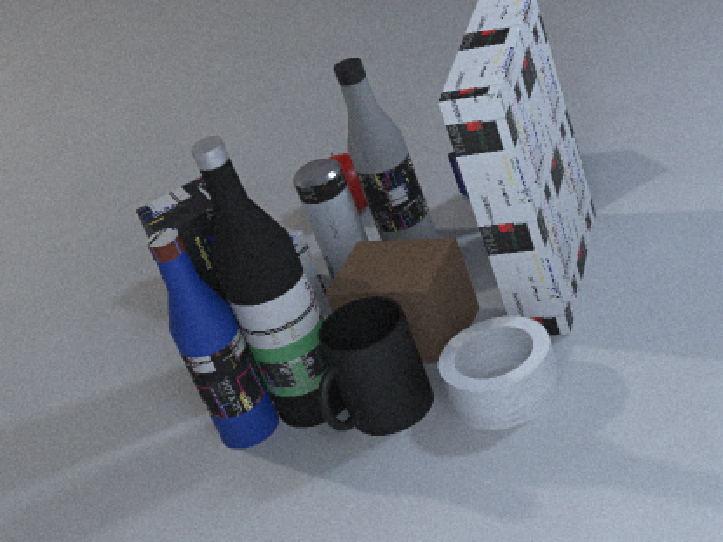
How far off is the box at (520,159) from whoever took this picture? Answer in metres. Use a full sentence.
The camera depth at the box at (520,159) is 1.37 metres.
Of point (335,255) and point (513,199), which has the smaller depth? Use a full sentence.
In the comparison between point (335,255) and point (513,199), the closer to the camera is point (513,199).
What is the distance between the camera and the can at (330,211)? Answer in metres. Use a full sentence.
The estimated depth of the can at (330,211) from the camera is 1.62 metres.
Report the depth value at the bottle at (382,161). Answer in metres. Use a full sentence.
The distance from the camera to the bottle at (382,161) comes out to 1.60 metres.
